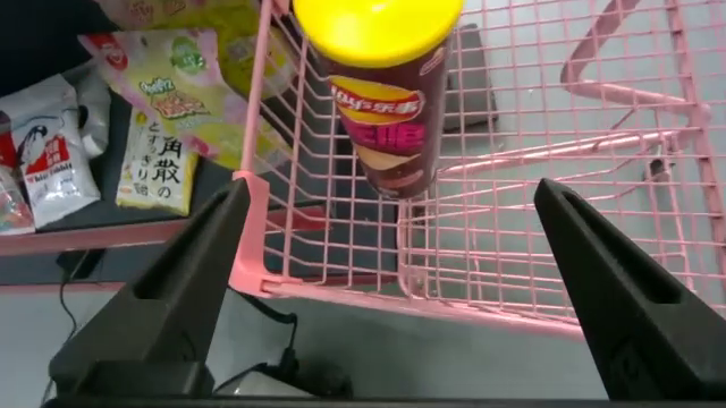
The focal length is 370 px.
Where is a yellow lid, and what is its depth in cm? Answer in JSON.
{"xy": [369, 33], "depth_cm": 14.0}
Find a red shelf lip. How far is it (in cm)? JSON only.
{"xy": [150, 232], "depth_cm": 56.1}
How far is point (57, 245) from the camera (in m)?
0.626
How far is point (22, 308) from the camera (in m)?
1.240
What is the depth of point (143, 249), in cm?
102.9
